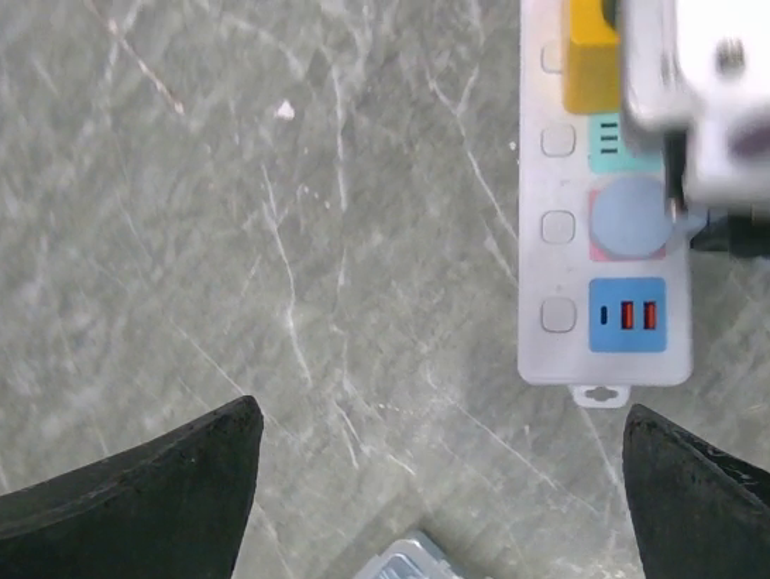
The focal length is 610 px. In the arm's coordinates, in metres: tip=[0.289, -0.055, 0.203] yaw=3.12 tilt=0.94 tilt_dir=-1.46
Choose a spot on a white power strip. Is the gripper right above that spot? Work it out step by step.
White power strip: pixel (602, 243)
Spot straight below the gripper: (519, 387)
Offset right in the picture: about 0.044 m
Offset up in the picture: about 0.068 m
Picture right, in the arm's axes = (cos(yaw), sin(yaw)) = (cos(3.12), sin(3.12)) = (-1.000, 0.022)
Picture up, in the arm's axes = (-sin(yaw), cos(yaw)) = (-0.022, -1.000)
Move = offset right * picture right + offset up * picture up = 0.044 * (-1.000, 0.022) + 0.068 * (-0.022, -1.000) = (-0.045, -0.067) m
New position = tip + move = (0.289, -0.055) + (-0.045, -0.067) = (0.244, -0.122) m
Distance to move = sqrt((-0.045)^2 + (-0.067)^2) = 0.081 m
Lined up (within 0.02 m)? 0.081 >= 0.02, so no
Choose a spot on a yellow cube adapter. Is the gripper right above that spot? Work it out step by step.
Yellow cube adapter: pixel (590, 36)
Spot straight below the gripper: (519, 387)
Offset right in the picture: about 0.037 m
Offset up in the picture: about 0.138 m
Picture right, in the arm's axes = (cos(yaw), sin(yaw)) = (cos(3.12), sin(3.12)) = (-1.000, 0.022)
Picture up, in the arm's axes = (-sin(yaw), cos(yaw)) = (-0.022, -1.000)
Move = offset right * picture right + offset up * picture up = 0.037 * (-1.000, 0.022) + 0.138 * (-0.022, -1.000) = (-0.040, -0.137) m
New position = tip + move = (0.289, -0.055) + (-0.040, -0.137) = (0.249, -0.192) m
Distance to move = sqrt((-0.040)^2 + (-0.137)^2) = 0.143 m
Lined up (within 0.02 m)? 0.143 >= 0.02, so no
